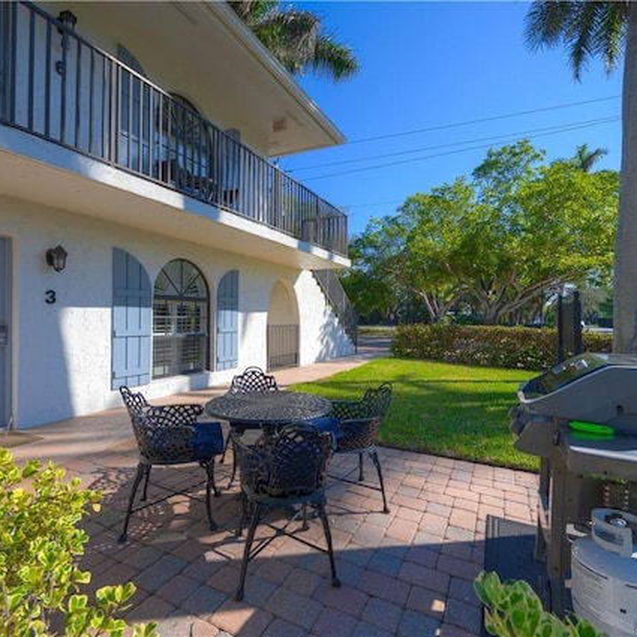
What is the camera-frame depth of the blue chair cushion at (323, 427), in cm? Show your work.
Edges: (307, 419), (340, 446)
Actual span parallel to the image plane ≈ 35.9 cm
Span in pixels = √((340 − 307)² + (446 − 419)²) = 43 px
Focal length ≈ 390 px
Depth = focal length × actual span / span in pixels = 390 × 35.9 / 43 = 325.6 cm
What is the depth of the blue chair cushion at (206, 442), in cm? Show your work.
Edges: (206, 421), (206, 458)
Actual span parallel to the image plane ≈ 29.3 cm
Span in pixels = 458 − 421 = 37 px
Depth = focal length × actual span / span in pixels = 390 × 29.3 / 37 = 308.8 cm
